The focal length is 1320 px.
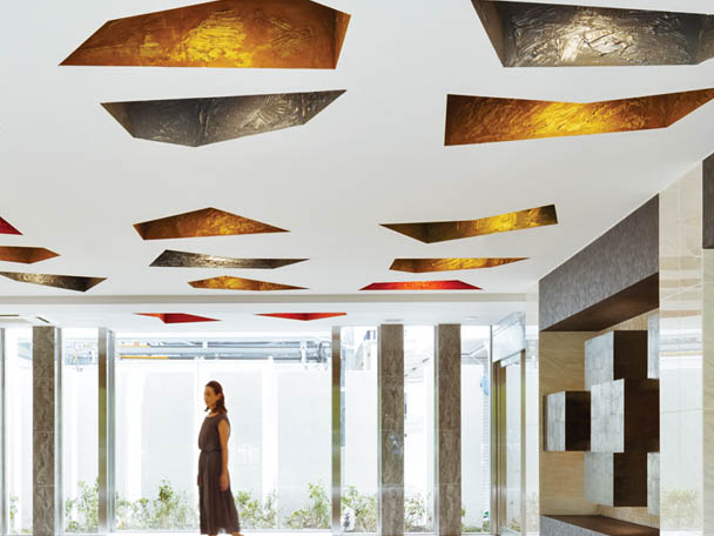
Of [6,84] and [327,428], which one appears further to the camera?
[327,428]

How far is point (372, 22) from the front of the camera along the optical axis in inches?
186

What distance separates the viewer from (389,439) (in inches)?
664

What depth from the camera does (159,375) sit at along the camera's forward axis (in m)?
17.6

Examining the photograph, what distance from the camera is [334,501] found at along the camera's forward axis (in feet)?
55.7

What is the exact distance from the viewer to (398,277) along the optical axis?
1265 cm

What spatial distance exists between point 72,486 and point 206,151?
37.3 feet

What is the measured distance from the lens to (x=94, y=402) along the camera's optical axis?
17240 millimetres

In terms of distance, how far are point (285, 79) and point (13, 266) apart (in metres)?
6.43

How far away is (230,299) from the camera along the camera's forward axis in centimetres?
1350

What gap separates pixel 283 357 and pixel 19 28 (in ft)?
43.1

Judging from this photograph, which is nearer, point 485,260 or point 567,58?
point 567,58

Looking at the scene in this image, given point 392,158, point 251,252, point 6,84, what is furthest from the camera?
point 251,252

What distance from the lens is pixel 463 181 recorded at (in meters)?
7.63

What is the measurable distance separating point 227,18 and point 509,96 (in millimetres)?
1412

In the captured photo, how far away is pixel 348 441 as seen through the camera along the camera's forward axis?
56.3ft

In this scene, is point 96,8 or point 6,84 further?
point 6,84

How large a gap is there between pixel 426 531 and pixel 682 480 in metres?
9.48

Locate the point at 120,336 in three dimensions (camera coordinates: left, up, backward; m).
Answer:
(3.16, -0.92, -17.50)

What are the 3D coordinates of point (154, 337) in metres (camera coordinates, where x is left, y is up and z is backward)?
(2.70, -0.93, -17.50)

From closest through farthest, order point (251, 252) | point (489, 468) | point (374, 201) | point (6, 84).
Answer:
point (6, 84)
point (374, 201)
point (251, 252)
point (489, 468)

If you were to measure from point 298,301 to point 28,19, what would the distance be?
30.5 ft

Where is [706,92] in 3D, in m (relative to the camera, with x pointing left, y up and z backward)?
(-1.51, 0.77, -5.89)
